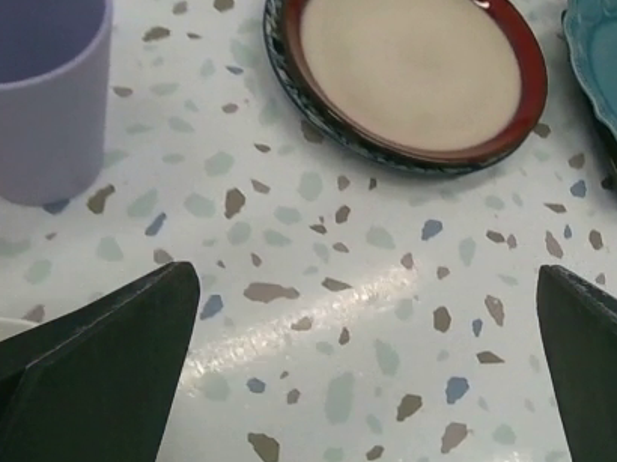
> Would the purple cup at (5,54) appear on the left or right if this photo were shown mirrored?
right
> Would the centre of the photo get closer to the purple cup at (5,54) if the purple cup at (5,54) were nudged slightly leftward?
no
